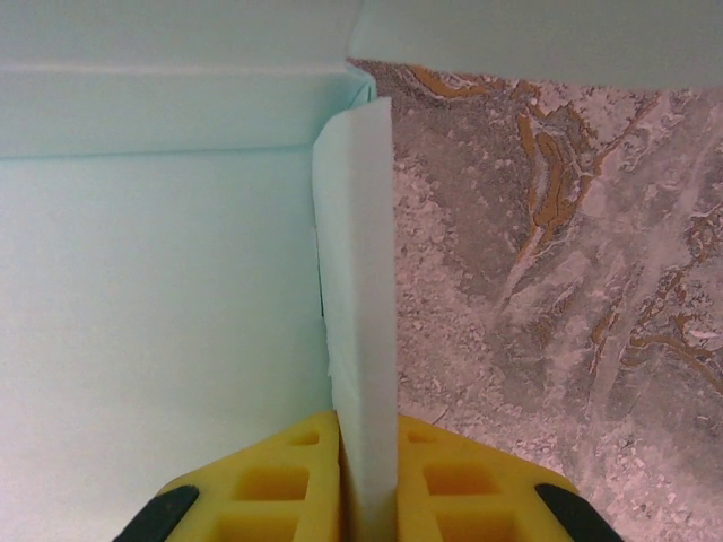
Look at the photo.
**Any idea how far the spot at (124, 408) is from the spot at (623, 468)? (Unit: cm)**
Roughly 13.3 centimeters.

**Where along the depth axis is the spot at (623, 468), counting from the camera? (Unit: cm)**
The spot at (623, 468) sits about 12.6 centimeters away.

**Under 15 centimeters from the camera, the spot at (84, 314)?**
yep

